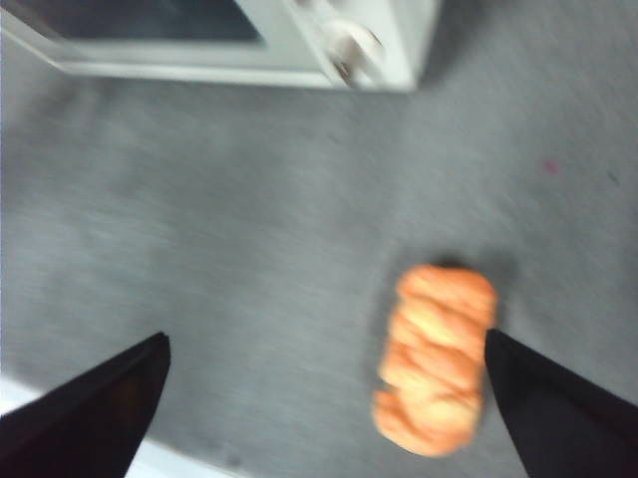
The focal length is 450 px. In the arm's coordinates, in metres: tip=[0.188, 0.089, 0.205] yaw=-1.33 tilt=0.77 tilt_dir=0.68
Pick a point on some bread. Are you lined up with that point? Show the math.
Bread: pixel (437, 358)
Spot straight below the gripper: (424, 365)
Offset right in the image ≈ 0.007 m
Offset up in the image ≈ 0.004 m
Image right, in the arm's axes = (cos(yaw), sin(yaw)) = (cos(-1.33), sin(-1.33)) = (0.238, -0.971)
Image up, in the arm's axes = (-sin(yaw), cos(yaw)) = (0.971, 0.238)
Move = offset right × image right + offset up × image up = 0.007 × (0.238, -0.971) + 0.004 × (0.971, 0.238) = (0.006, -0.006) m
Target = tip + move = (0.188, 0.089) + (0.006, -0.006) = (0.194, 0.083) m
Length of the move = √(0.006² + (-0.006)²) = 0.008 m
Lined up (within 0.02 m)? 0.008 < 0.02, so yes
